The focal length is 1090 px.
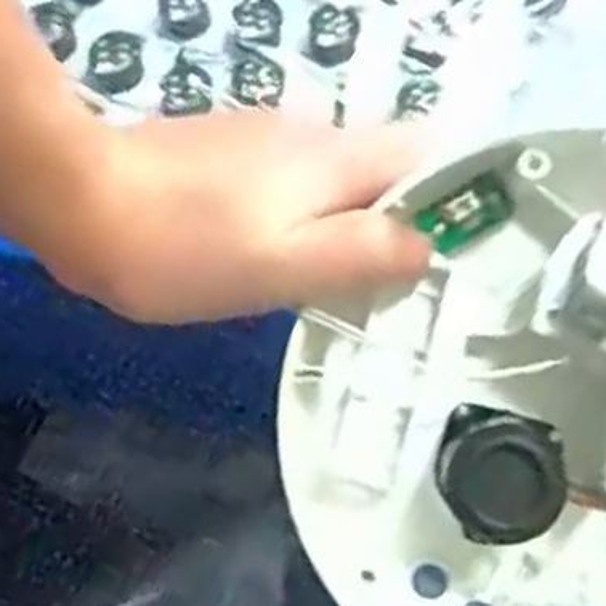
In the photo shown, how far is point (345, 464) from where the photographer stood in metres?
0.330

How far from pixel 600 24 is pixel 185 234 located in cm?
26.3

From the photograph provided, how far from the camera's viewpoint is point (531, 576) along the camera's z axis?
0.333 meters

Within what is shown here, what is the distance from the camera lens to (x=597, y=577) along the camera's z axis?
334 mm

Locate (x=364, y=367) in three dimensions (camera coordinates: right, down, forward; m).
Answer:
(0.019, 0.020, 0.327)

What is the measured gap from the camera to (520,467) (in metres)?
0.301

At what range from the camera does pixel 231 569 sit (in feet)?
1.857

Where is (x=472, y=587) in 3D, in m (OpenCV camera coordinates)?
(0.053, 0.089, 0.336)

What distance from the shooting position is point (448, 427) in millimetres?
329

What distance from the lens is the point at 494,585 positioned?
0.335 m

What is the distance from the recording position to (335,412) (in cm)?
32.8

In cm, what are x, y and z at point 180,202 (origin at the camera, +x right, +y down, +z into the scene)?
(-3.3, -2.7, 29.7)

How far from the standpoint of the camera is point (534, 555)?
33.0 cm
